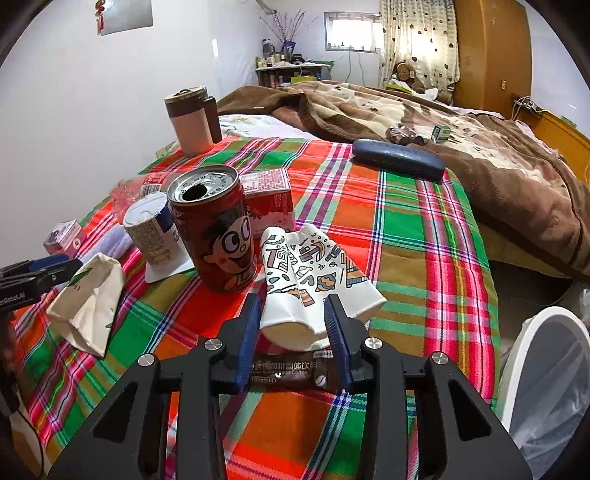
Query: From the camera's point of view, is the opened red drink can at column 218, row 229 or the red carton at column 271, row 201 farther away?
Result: The red carton.
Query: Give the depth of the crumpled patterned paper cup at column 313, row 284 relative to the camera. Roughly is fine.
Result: 0.15 metres.
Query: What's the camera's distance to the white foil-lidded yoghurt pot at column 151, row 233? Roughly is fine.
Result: 0.16 metres.
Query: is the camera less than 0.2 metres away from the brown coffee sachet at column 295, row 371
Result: Yes.
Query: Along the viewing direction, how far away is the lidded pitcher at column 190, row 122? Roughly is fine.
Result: 0.35 metres.
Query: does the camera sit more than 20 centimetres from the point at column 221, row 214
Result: No.
